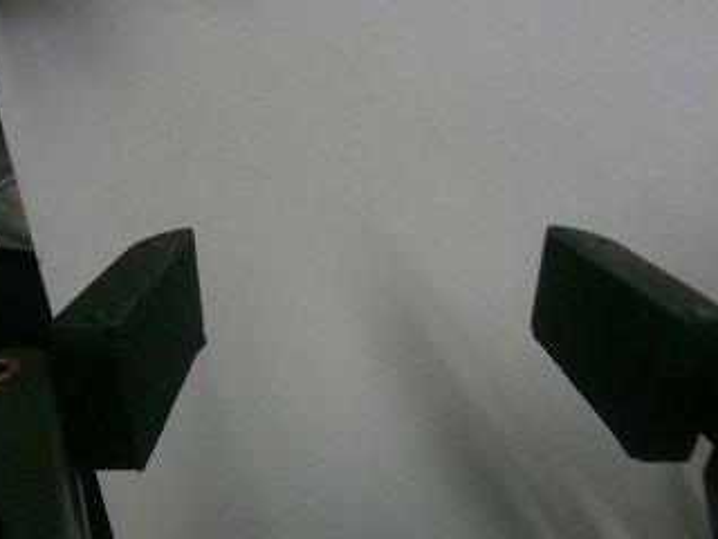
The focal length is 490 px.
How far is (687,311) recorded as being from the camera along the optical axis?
0.073 metres

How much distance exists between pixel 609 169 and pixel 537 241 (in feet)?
0.137

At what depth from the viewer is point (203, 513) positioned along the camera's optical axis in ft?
0.483

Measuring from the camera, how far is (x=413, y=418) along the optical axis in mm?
152

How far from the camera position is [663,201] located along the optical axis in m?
0.176

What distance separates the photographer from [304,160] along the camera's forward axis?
0.212 metres

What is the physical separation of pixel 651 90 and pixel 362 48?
0.129 metres

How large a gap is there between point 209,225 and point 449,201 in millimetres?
99

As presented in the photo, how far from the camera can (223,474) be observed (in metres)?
0.152

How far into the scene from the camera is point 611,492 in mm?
134

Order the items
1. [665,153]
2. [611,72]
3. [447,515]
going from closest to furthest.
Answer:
[447,515] < [665,153] < [611,72]

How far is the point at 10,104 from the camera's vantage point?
269 millimetres

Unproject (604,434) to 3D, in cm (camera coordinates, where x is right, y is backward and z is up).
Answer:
(6.9, -14.1, -4.7)

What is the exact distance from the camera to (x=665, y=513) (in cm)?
13.0

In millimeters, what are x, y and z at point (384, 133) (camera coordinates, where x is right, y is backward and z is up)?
(11, -212, 59)

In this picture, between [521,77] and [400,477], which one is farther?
[521,77]

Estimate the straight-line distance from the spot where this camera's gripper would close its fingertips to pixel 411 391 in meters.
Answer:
0.056

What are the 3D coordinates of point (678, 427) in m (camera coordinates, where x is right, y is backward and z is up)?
(0.050, -0.078, -0.025)

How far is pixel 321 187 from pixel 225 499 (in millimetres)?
121

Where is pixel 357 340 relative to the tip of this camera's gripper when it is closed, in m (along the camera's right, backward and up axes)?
(-0.003, -0.055, -0.018)

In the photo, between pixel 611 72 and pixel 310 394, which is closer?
pixel 310 394

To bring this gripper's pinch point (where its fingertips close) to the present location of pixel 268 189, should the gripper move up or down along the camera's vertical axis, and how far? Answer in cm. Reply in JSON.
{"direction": "up", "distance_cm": 4.1}

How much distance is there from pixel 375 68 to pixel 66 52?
0.645 ft

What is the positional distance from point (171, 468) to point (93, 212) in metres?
0.126

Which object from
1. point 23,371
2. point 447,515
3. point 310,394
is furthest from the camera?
point 310,394

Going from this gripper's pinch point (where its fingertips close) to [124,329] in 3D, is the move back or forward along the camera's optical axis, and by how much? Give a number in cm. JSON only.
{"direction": "back", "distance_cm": 4.4}

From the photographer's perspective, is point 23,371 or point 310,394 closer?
point 23,371
